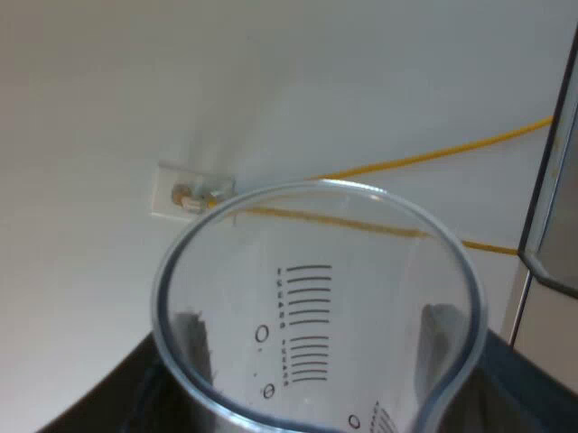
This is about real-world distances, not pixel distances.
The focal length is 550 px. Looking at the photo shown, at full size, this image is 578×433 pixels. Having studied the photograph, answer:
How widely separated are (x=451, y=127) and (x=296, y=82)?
269mm

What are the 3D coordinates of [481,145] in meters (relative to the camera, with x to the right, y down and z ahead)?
(0.305, -0.140, 0.907)

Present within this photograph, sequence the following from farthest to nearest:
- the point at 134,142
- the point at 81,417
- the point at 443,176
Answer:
the point at 443,176 → the point at 134,142 → the point at 81,417

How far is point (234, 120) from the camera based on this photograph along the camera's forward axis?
810mm

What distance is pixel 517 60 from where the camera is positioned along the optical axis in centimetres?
90.3

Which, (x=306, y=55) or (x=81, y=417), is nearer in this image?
(x=81, y=417)

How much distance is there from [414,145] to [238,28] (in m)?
0.329

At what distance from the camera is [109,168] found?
0.780m

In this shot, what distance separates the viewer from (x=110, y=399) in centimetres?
8.3

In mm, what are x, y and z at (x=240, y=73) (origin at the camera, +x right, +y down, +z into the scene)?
(-81, -230, 803)

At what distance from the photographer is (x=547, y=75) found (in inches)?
36.02

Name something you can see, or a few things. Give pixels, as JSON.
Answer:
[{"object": "measuring glass", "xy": [316, 317]}]

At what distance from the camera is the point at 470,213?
0.931m

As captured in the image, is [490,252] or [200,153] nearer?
[200,153]

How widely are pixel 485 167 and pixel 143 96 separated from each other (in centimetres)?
55.5

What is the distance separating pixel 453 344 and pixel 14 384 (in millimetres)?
869

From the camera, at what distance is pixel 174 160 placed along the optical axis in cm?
79.8

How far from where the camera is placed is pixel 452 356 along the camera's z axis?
97 mm
